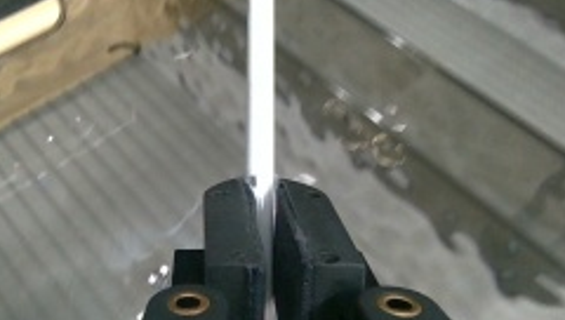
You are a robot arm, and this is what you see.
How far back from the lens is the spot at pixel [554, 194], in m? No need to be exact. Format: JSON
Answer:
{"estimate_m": 0.20}
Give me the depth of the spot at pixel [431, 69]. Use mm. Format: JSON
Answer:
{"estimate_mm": 204}
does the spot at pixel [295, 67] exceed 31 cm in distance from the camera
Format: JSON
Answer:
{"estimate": false}
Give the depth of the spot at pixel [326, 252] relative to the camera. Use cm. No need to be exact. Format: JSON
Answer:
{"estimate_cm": 8}
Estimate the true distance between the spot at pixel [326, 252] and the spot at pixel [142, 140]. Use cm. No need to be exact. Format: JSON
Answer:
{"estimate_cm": 19}
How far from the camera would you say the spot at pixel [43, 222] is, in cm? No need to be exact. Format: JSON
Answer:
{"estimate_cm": 22}
